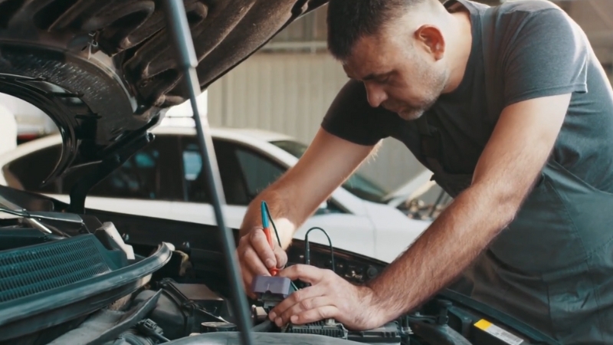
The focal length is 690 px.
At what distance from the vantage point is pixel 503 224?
1.36 m

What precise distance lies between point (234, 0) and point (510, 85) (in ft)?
1.96

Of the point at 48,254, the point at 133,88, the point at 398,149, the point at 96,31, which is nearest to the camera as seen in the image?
the point at 48,254

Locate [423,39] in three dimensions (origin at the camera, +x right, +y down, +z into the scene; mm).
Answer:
(248, -282, 1471)

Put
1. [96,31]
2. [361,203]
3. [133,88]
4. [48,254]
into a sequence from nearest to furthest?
[48,254] < [96,31] < [133,88] < [361,203]

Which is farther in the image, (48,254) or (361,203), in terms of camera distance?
(361,203)

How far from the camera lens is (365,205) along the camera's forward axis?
4.07 meters

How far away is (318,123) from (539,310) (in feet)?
23.2

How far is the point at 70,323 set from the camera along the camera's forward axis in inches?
41.5

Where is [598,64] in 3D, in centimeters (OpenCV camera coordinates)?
(68, -25, 160)

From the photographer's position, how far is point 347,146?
6.00 ft

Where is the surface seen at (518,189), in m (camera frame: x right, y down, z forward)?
(0.42, 0.03, 1.37)

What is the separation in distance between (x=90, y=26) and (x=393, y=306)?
2.46 feet

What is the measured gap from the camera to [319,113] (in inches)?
339

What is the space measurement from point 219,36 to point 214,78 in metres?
0.22

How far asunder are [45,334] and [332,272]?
0.50 metres

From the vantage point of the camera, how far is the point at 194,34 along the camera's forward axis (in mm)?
1490

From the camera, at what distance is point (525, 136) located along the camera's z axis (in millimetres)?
1361

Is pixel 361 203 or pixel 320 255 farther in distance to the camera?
pixel 361 203

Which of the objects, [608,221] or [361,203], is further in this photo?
[361,203]

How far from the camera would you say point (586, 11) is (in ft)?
24.5

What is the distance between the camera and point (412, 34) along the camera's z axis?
4.77 feet

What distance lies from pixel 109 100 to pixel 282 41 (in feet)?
23.4
